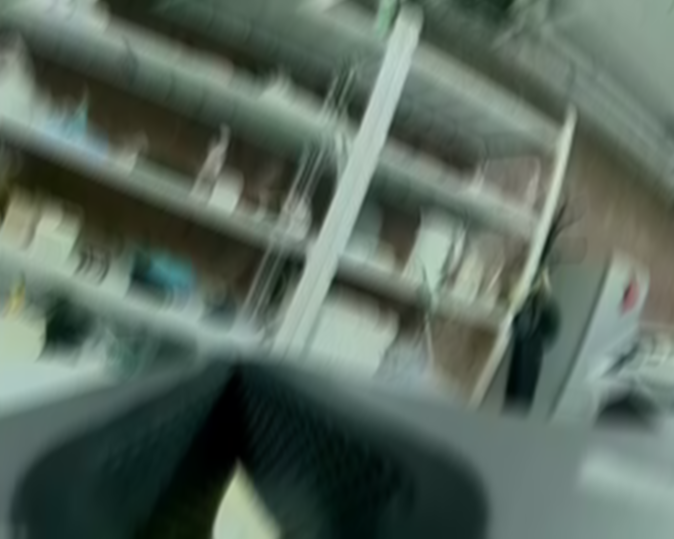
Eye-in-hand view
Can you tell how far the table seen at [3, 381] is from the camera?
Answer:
The depth is 1.6 ft.
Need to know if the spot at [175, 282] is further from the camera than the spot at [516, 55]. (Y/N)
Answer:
N
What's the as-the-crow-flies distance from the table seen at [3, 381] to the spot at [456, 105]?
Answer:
Roughly 6.1 ft in a straight line.
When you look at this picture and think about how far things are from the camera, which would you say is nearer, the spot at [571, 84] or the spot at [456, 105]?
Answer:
The spot at [456, 105], I think.
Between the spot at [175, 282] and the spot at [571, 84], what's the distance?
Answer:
Around 8.1 ft, point to point.
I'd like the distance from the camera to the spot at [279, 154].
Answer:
The depth is 6.1 ft.
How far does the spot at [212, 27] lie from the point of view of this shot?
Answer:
Close to 5.1 ft.
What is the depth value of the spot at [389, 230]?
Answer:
The spot at [389, 230] sits about 7.3 ft away.
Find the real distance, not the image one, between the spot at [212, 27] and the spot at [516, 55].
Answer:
The distance is about 5.7 ft.
